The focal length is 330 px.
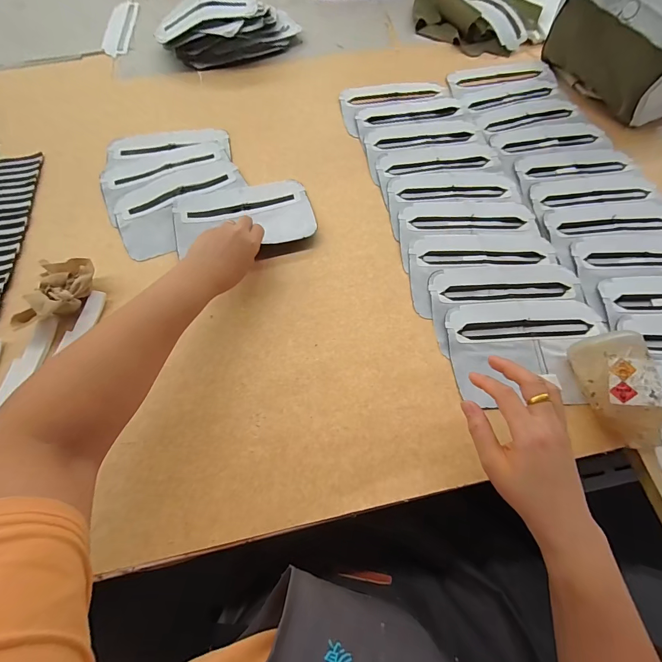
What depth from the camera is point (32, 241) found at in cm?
46.2

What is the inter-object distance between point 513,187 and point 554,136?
5.60 inches

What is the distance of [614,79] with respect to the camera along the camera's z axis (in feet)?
1.762

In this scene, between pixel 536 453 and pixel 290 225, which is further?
pixel 290 225

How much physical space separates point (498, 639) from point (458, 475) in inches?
10.31

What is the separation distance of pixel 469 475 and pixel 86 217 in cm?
59.7

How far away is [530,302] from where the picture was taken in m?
0.421

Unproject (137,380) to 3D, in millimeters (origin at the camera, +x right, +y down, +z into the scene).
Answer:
(-170, 44, 292)

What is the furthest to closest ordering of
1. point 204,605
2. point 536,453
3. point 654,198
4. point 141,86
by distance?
point 141,86 > point 654,198 > point 204,605 > point 536,453

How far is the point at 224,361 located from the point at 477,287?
33.4 centimetres

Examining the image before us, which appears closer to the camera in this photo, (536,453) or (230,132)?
(536,453)

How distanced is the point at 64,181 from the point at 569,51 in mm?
856

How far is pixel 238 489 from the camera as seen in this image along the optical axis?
33.4cm

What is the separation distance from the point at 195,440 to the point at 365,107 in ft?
1.924

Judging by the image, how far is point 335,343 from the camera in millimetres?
407

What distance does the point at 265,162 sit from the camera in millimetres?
532

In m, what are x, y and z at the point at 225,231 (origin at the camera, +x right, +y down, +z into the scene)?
(-0.119, -0.112, 0.375)

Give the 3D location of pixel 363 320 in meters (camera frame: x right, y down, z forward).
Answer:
(0.041, -0.013, 0.421)

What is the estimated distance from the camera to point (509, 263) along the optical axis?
1.467 feet

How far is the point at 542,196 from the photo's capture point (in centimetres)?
49.6

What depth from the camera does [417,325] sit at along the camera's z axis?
418 mm

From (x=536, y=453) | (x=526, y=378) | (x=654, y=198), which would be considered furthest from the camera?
(x=654, y=198)

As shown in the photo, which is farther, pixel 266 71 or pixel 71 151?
pixel 266 71
